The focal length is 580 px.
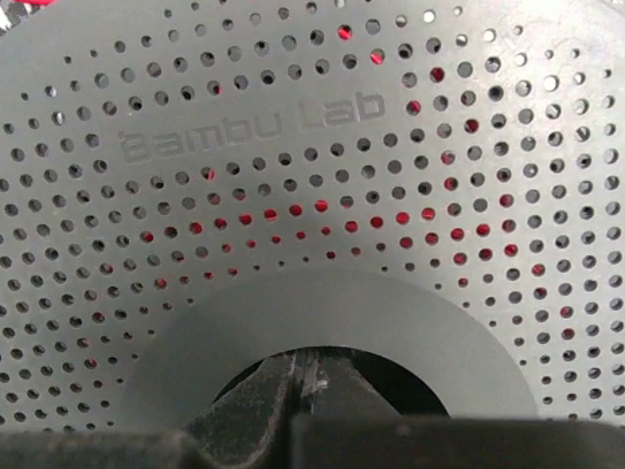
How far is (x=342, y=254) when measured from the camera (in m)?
0.106

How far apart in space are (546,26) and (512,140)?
1.9 centimetres

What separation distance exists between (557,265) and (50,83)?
0.094 metres

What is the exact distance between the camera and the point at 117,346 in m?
0.114

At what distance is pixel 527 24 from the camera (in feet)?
0.311

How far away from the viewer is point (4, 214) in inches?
4.25

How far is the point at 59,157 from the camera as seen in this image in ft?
0.343

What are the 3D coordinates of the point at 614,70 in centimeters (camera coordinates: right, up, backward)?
(5.0, 2.7, -9.5)

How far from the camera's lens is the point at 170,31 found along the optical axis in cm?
9.9

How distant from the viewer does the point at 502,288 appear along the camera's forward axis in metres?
0.105

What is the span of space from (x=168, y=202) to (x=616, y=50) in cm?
8.0

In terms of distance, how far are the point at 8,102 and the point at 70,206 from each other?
0.065 ft

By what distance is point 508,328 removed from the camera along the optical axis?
10.7 cm

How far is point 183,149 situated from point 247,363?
4.3cm

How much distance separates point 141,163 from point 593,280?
8.3 cm

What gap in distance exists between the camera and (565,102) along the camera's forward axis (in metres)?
0.097

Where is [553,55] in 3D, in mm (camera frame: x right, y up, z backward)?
(40, 29, -96)

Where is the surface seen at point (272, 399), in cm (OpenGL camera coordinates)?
(-0.6, -2.6, -9.2)
